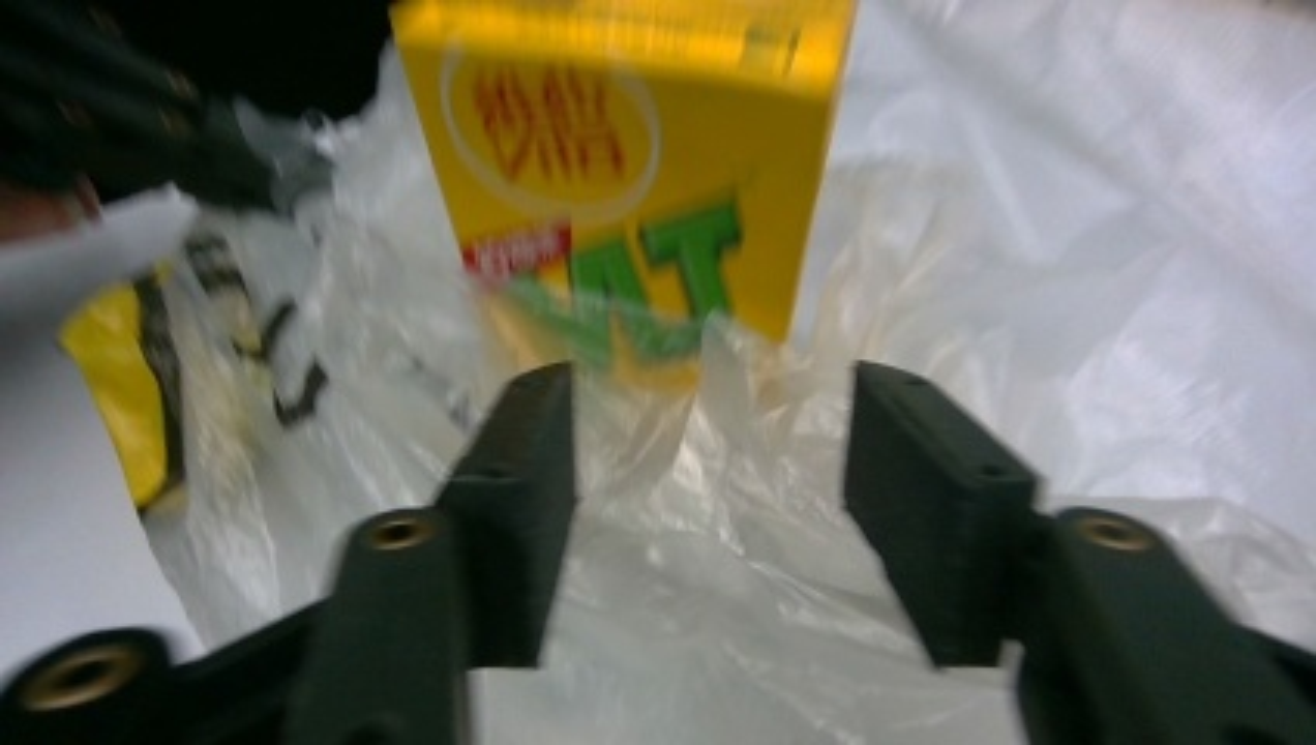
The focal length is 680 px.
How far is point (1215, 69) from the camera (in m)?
0.29
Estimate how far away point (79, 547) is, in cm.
16.6
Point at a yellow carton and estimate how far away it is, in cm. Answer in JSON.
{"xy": [628, 156], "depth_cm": 10.3}
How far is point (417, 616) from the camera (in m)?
0.06
